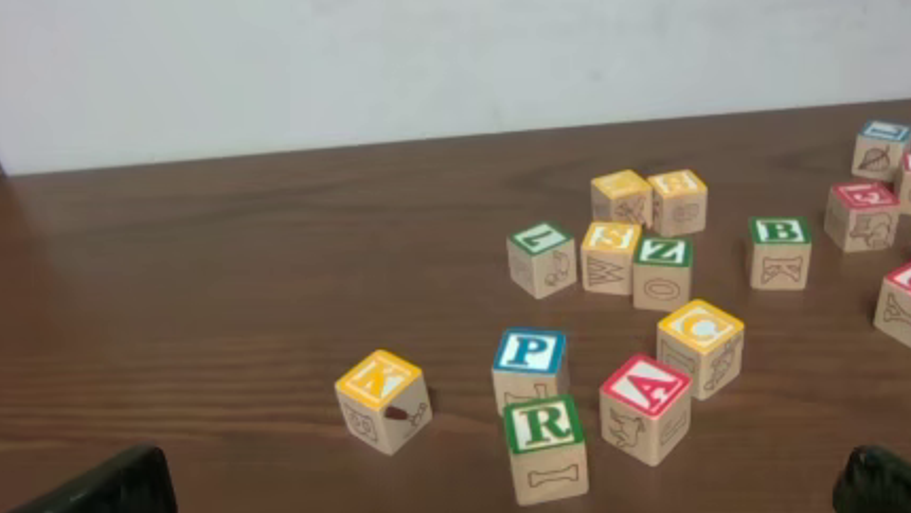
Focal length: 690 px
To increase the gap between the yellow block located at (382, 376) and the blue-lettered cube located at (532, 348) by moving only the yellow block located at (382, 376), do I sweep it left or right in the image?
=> Left
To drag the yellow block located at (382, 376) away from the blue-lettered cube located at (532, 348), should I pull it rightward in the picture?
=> No
